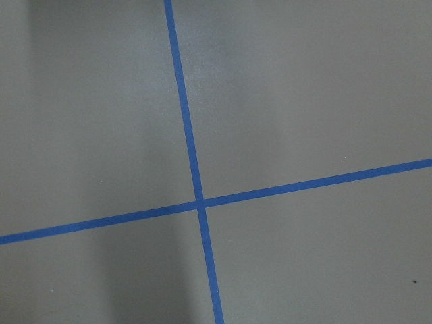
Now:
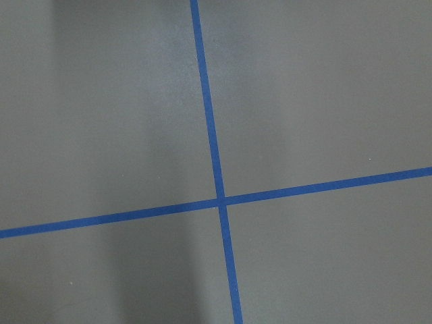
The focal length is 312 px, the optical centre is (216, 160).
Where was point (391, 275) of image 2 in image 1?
[370, 271]
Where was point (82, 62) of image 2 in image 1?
[59, 69]
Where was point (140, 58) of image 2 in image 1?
[116, 64]
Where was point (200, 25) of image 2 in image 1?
[175, 30]
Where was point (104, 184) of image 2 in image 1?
[84, 190]
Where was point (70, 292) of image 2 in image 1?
[51, 299]
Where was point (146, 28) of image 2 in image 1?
[122, 34]
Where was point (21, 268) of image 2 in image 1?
[1, 277]
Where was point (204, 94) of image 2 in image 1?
[181, 98]
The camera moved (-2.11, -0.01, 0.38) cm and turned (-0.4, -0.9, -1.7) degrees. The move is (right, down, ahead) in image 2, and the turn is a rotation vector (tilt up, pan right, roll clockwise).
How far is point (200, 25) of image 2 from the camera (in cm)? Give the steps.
Same point in image 1: (175, 30)
Lens distortion: small
Corrected for the turn = (175, 30) rotated by (0.4, 0.9, 1.7) degrees = (184, 27)
Shift in x = 184 − 200 = -16 px
Pixels from centre = 184 − 216 = -32 px
Depth = (focal length × move right − pixels from centre × move ahead) / shift = (312 × (-2.11) − (-32) × 0.38) / (-16) = (-658.32 − (-12.16)) / (-16) = -646.16 / (-16) = 40.4 cm
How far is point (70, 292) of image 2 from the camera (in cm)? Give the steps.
Same point in image 1: (51, 299)
Lens distortion: small
Corrected for the turn = (51, 299) rotated by (0.4, 0.9, 1.7) degrees = (54, 290)
Shift in x = 54 − 70 = -16 px
Pixels from centre = 54 − 216 = -162 px
Depth = (focal length × move right − pixels from centre × move ahead) / shift = (312 × (-2.11) − (-162) × 0.38) / (-16) = (-658.32 − (-61.56)) / (-16) = -596.76 / (-16) = 37.3 cm
